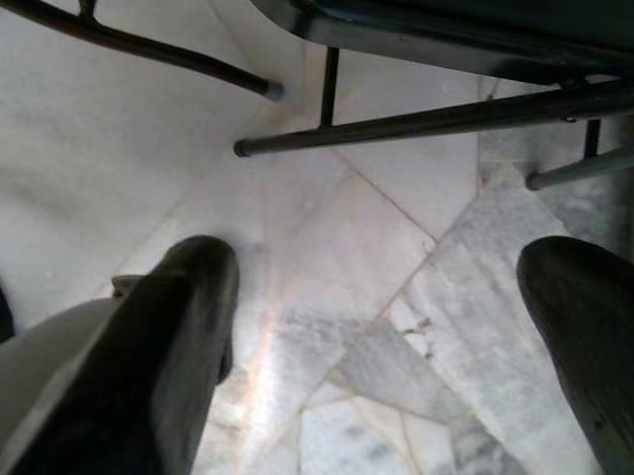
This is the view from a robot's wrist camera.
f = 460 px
Question: what is distance between the tiled floor at pixel 342,302 and the spot at pixel 253,464
Report lengths in cm.
Answer: Just about 25.6 cm.

Question: what is distance of the tiled floor at pixel 342,302 to the camera
Report lengths in cm.
Answer: It's roughly 63.7 cm from the lens.

Question: The spot at pixel 334,312 is how far from the camera? Report lengths in cm.
Answer: Maybe 63.8 cm.

Question: what depth is the spot at pixel 497,205 at
Report lengths in cm.
Answer: Its depth is about 64.7 cm.

Question: Could you work out the distance between the spot at pixel 433,471 and the spot at pixel 103,284? Report lengths in cm.
Answer: Roughly 53.2 cm.

